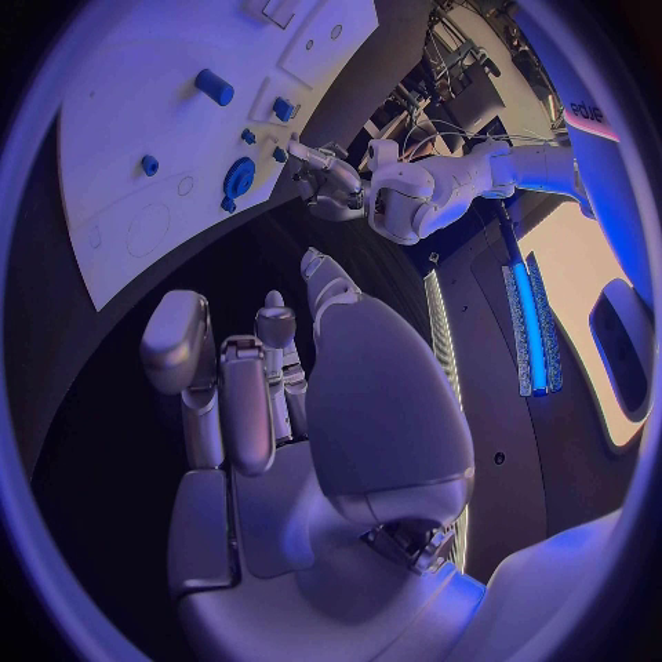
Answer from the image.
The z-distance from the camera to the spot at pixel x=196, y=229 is 24cm.
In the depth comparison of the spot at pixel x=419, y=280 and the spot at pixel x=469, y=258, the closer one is the spot at pixel x=469, y=258.
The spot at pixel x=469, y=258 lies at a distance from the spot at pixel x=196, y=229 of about 295cm.
